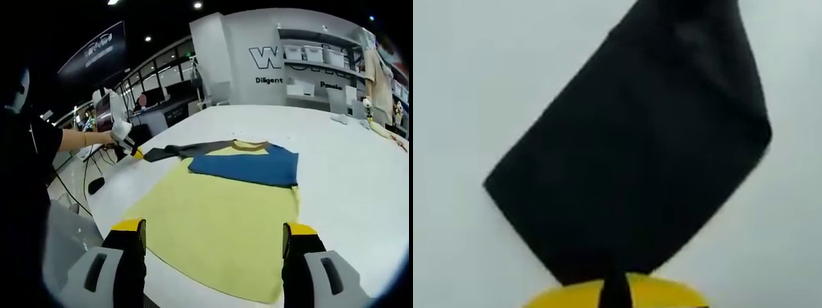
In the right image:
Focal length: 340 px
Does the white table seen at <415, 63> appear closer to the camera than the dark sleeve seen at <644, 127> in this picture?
No.

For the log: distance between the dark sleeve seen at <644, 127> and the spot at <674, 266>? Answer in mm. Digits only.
62

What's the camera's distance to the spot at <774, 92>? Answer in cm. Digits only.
15

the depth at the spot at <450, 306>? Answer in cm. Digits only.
13

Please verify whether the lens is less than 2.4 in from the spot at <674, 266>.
No.

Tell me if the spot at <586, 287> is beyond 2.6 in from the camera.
Yes.

